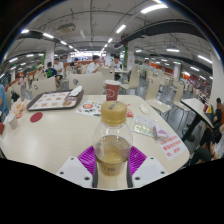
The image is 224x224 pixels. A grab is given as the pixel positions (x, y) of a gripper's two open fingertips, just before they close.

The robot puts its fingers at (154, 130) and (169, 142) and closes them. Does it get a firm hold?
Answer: No

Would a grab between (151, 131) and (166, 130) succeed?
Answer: Yes

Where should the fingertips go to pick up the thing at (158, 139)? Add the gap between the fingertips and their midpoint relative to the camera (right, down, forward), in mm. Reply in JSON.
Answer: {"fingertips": [[153, 136], [169, 135]], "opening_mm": 87, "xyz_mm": [198, 99, 300]}

